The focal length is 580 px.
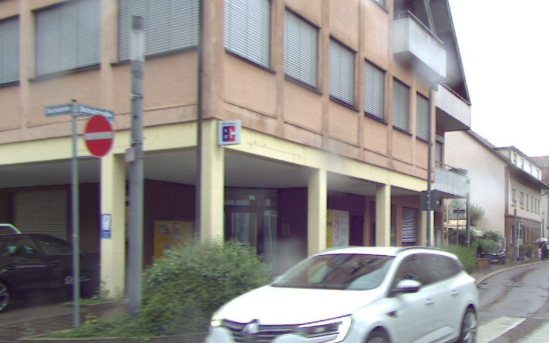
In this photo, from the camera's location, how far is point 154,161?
14556 mm

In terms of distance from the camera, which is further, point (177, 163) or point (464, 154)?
point (464, 154)

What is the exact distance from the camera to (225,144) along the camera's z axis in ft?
37.9

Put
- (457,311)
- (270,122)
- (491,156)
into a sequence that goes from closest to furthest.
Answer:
(457,311)
(270,122)
(491,156)

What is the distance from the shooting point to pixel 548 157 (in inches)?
2556

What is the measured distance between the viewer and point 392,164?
18161mm

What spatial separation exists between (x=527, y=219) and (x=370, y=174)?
131 ft

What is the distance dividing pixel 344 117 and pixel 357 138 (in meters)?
0.86

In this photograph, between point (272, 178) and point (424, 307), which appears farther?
point (272, 178)

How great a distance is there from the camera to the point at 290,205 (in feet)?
64.0

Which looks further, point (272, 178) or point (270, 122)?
point (272, 178)

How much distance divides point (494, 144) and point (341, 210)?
94.7 ft

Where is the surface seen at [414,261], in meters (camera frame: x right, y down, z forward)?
(1.66, 1.03, 6.66)

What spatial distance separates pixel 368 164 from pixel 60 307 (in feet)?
29.7

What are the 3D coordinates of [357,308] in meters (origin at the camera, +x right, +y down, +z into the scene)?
(0.83, 1.32, 5.63)

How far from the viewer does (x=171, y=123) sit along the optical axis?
465 inches

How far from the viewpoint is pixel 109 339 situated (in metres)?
8.13

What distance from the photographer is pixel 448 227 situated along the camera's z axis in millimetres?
33673

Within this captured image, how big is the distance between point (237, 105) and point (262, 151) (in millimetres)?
1190

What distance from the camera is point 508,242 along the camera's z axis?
4362 cm

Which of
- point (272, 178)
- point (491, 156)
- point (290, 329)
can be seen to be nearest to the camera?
point (290, 329)

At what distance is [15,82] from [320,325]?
1162 centimetres

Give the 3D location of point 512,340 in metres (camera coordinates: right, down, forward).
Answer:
(3.56, 2.40, 8.05)
